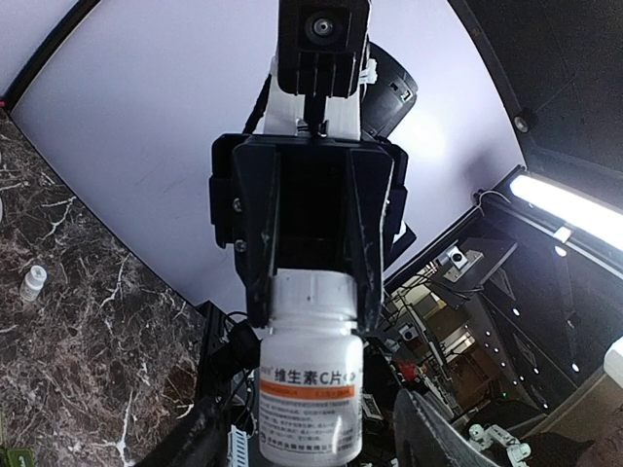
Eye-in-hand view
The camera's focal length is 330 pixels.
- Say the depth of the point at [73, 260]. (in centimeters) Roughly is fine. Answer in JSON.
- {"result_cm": 49}
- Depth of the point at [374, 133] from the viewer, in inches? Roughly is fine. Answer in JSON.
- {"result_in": 9}
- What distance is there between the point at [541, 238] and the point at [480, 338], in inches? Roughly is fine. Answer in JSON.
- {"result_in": 219}
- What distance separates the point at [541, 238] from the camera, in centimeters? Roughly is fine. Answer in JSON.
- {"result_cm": 59}
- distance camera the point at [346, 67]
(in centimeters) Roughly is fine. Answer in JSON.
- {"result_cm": 12}
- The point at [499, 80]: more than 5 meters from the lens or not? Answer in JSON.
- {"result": false}
